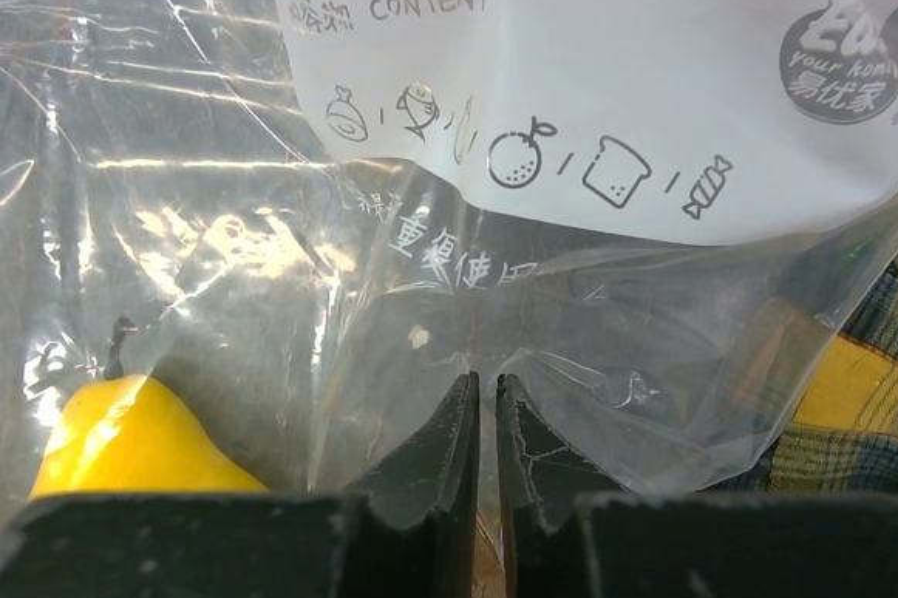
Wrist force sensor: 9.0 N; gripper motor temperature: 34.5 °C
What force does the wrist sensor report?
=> The wrist force sensor reports 9.0 N.
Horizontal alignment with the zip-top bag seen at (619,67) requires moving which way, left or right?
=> right
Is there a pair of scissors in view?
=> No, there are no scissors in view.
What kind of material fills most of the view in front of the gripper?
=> Clear, shiny plastic with some white printing fills most of the view.
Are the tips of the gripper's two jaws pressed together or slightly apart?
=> The tips are slightly apart, with a narrow gap between them.
